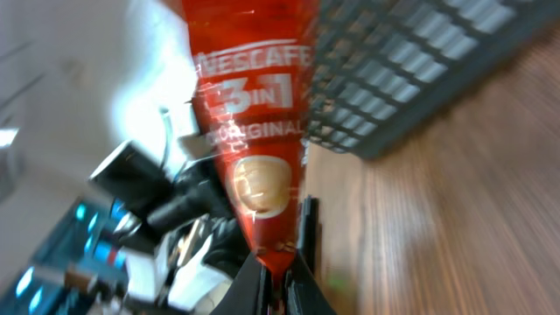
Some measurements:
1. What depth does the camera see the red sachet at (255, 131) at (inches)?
approx. 2.7 in
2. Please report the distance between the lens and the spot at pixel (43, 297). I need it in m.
approx. 3.011 m
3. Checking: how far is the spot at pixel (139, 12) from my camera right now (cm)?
approx. 252.4 cm
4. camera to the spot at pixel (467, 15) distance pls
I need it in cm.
approx. 28.3 cm
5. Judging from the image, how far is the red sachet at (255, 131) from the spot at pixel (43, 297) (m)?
approx. 4.146 m
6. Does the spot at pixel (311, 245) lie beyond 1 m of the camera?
no
